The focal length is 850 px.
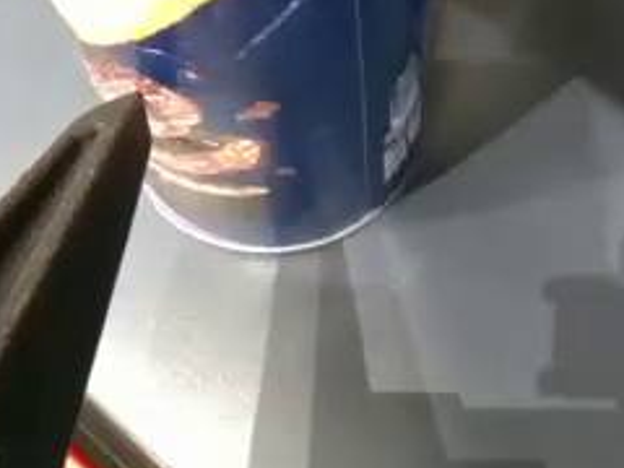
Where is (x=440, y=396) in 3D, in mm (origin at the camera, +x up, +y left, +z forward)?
(-35, -28, 188)

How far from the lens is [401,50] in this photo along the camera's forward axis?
0.149m

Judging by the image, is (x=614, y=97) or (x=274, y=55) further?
(x=614, y=97)

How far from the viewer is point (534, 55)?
21.2 cm

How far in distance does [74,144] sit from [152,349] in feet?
0.304

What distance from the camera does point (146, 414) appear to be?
0.194 meters

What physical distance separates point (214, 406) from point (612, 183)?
0.342 feet

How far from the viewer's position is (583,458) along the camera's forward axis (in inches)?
7.08

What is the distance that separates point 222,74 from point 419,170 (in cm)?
8.2

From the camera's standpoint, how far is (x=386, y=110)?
6.34 inches

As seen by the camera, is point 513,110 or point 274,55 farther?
point 513,110

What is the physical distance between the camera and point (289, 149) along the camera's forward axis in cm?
15.7

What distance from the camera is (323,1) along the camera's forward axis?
0.407 feet

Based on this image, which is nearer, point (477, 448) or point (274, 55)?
point (274, 55)

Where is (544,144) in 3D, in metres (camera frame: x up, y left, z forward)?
(0.022, -0.057, 0.204)

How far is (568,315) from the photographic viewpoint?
0.190 m

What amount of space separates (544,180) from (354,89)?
0.238ft

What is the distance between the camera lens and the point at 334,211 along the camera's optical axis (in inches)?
7.33

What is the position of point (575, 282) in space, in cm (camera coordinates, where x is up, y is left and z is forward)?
(-1.1, -6.1, 19.2)

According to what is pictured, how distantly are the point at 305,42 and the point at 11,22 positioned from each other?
133 millimetres

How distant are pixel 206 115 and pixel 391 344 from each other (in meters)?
0.073
